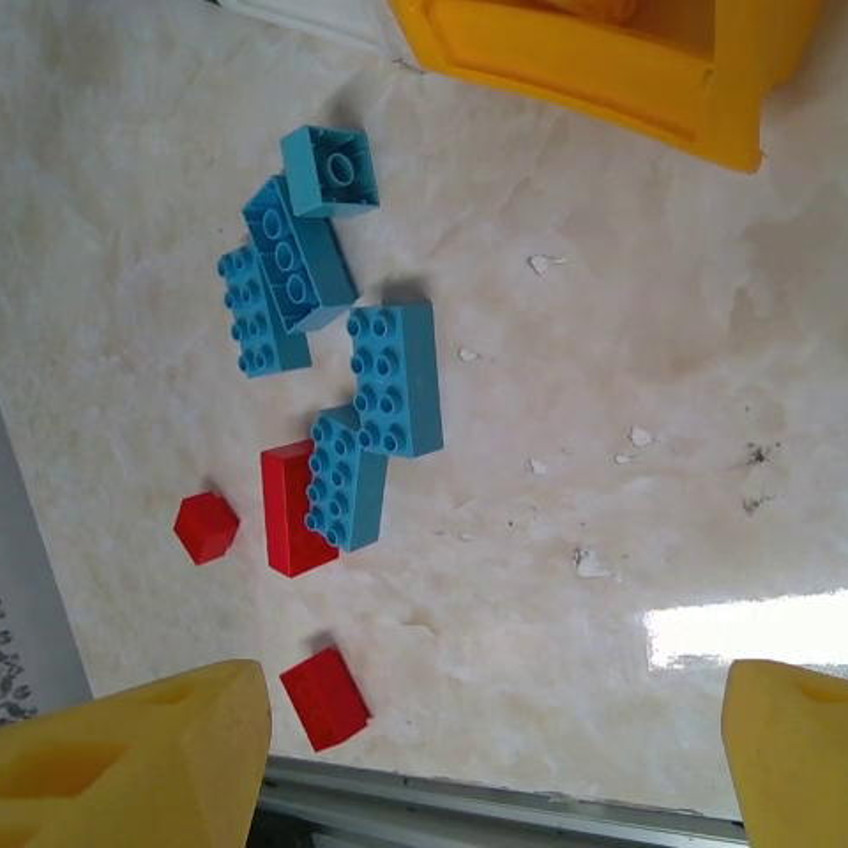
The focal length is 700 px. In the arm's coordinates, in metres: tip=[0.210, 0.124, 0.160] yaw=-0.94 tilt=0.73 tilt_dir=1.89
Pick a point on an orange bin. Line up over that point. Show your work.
Orange bin: pixel (681, 75)
Spot straight below the gripper: (821, 453)
Offset right in the picture ≈ -0.031 m
Offset up in the picture ≈ 0.100 m
Picture right, in the arm's axes = (cos(yaw), sin(yaw)) = (cos(-0.94), sin(-0.94)) = (0.590, -0.808)
Picture up, in the arm's axes = (-sin(yaw), cos(yaw)) = (0.808, 0.590)
Move = offset right · picture right + offset up · picture up = -0.031 · (0.590, -0.808) + 0.100 · (0.808, 0.590) = (0.063, 0.084) m
Target = tip + move = (0.210, 0.124) + (0.063, 0.084) = (0.273, 0.208) m
Length of the move = √(0.063² + 0.084²) = 0.105 m
Lined up to begin with (within 0.02 m)? 0.105 ≥ 0.02, so no
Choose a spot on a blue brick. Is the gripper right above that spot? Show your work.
Blue brick: pixel (304, 265)
Spot straight below the gripper: (821, 453)
Offset right in the picture ≈ -0.210 m
Offset up in the picture ≈ 0.053 m
Picture right, in the arm's axes = (cos(yaw), sin(yaw)) = (cos(-0.94), sin(-0.94)) = (0.590, -0.808)
Picture up, in the arm's axes = (-sin(yaw), cos(yaw)) = (0.808, 0.590)
Move = offset right · picture right + offset up · picture up = -0.210 · (0.590, -0.808) + 0.053 · (0.808, 0.590) = (-0.081, 0.201) m
Target = tip + move = (0.210, 0.124) + (-0.081, 0.201) = (0.129, 0.325) m
Length of the move = √((-0.081)² + 0.201²) = 0.217 m
Lined up (within 0.02 m)? 0.217 ≥ 0.02, so no
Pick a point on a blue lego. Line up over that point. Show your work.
Blue lego: pixel (394, 336)
Spot straight below the gripper: (821, 453)
Offset right in the picture ≈ -0.160 m
Offset up in the picture ≈ 0.025 m
Picture right, in the arm's axes = (cos(yaw), sin(yaw)) = (cos(-0.94), sin(-0.94)) = (0.590, -0.808)
Picture up, in the arm's axes = (-sin(yaw), cos(yaw)) = (0.808, 0.590)
Move = offset right · picture right + offset up · picture up = -0.160 · (0.590, -0.808) + 0.025 · (0.808, 0.590) = (-0.074, 0.144) m
Target = tip + move = (0.210, 0.124) + (-0.074, 0.144) = (0.136, 0.268) m
Length of the move = √((-0.074)² + 0.144²) = 0.162 m
Lined up to begin with (within 0.02 m)? 0.162 ≥ 0.02, so no
